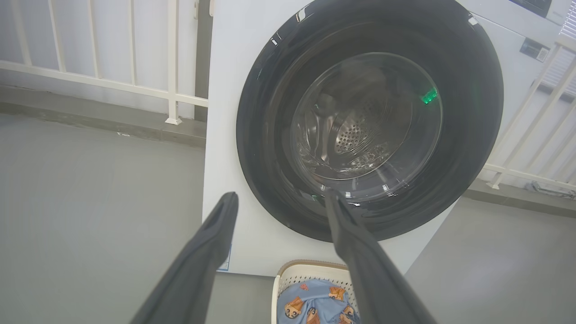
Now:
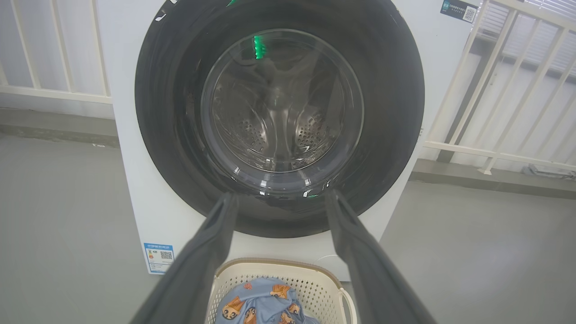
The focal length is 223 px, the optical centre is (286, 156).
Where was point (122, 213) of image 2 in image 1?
[159, 207]
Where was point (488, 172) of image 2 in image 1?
[496, 186]
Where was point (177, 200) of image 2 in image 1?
[246, 202]
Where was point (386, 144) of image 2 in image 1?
[456, 164]
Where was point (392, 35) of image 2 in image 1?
[486, 70]
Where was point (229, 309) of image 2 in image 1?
[291, 309]
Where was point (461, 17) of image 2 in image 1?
[535, 56]
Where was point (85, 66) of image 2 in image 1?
[116, 53]
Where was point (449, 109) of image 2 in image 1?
hidden
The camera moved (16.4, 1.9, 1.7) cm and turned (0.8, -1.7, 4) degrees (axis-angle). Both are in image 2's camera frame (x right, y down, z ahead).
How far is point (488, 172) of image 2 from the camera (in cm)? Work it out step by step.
In image 1: (496, 186)
Lens distortion: too large to triangulate
Depth ~ 135.0 cm
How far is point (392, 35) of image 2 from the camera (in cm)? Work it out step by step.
In image 1: (486, 70)
Lens distortion: too large to triangulate
Depth ~ 31.2 cm
